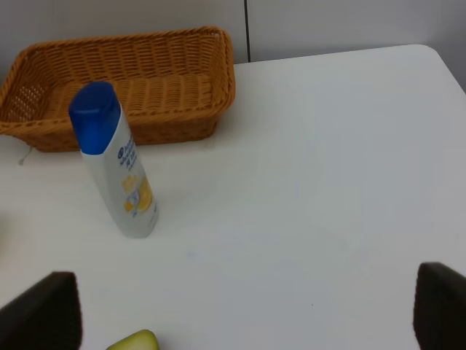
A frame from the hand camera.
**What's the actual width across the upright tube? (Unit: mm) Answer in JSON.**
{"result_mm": 48}

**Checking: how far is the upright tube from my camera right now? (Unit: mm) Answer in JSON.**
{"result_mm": 393}

